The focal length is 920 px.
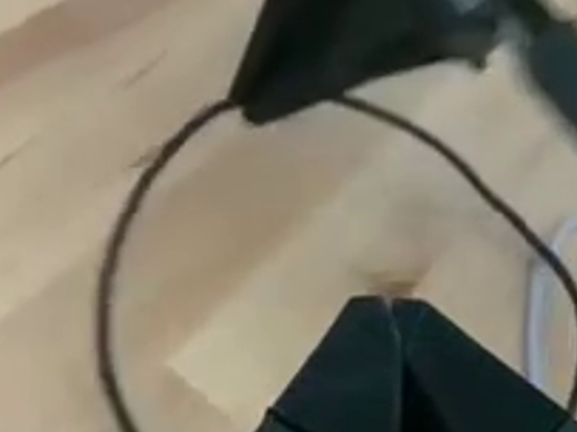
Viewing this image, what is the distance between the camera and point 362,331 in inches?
3.78

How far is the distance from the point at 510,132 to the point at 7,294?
21.7 centimetres

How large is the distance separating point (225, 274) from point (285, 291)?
0.021m

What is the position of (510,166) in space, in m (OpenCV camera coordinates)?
(0.090, -0.020, 0.373)

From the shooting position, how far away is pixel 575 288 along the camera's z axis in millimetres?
342

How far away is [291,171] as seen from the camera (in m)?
0.339

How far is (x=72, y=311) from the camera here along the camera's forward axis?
0.280m

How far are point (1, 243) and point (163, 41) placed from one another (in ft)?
0.375

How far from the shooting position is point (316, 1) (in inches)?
11.17

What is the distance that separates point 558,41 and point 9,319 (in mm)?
173

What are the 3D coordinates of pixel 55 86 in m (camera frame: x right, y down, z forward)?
(-0.084, -0.047, 0.331)

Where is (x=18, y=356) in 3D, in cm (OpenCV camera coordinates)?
(-7.7, 4.0, 26.7)

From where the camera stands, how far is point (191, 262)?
0.302 meters

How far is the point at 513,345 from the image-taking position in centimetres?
31.8

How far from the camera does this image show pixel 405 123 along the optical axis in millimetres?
373

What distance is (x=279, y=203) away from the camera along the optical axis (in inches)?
12.91
